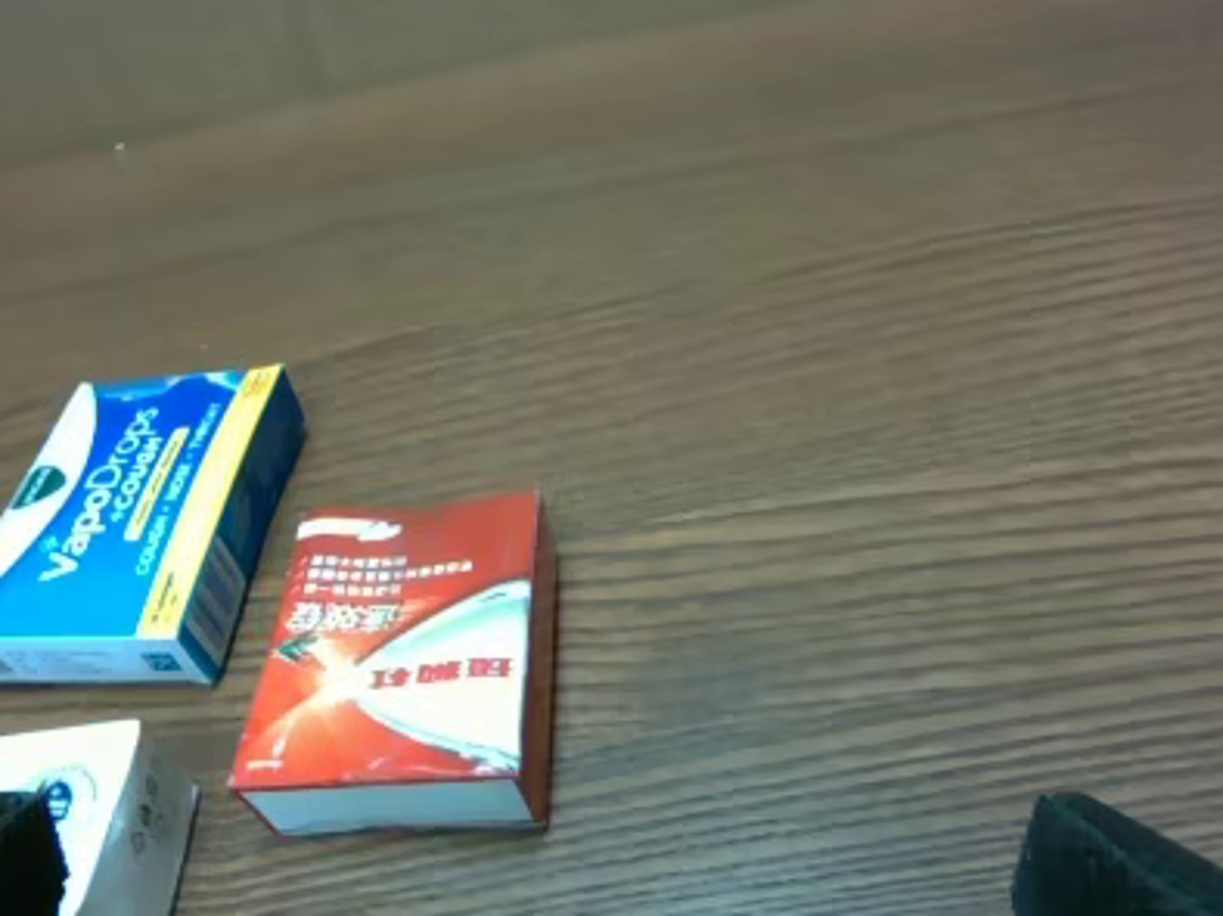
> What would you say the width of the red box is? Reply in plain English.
7.3 cm, roughly.
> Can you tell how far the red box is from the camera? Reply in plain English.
It's 23.7 cm away.
